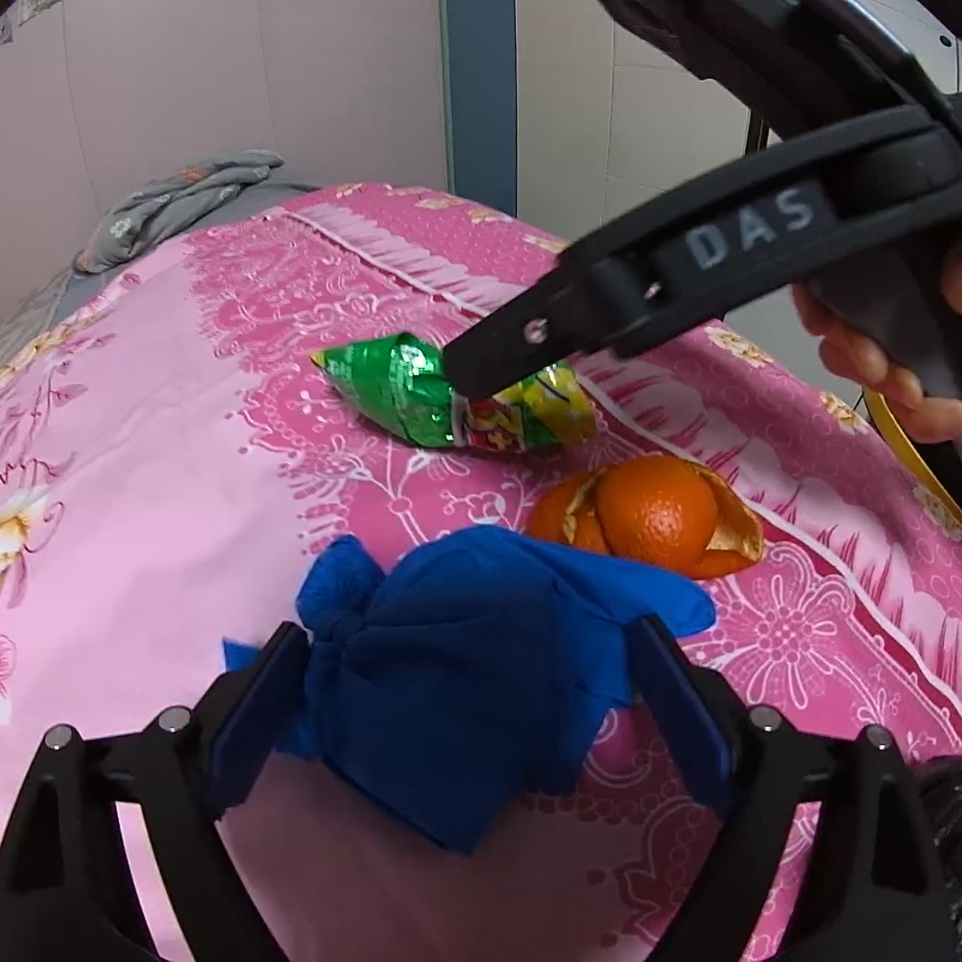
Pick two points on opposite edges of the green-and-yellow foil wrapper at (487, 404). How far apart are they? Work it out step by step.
Physical size ≈ 10.2 cm
Edge pixels: (325, 373), (596, 425)
Size in pixels = √((596 - 325)² + (425 - 373)²) = 276 px
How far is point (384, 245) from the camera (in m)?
0.326
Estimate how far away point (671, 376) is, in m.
0.204
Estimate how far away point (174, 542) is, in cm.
15.0
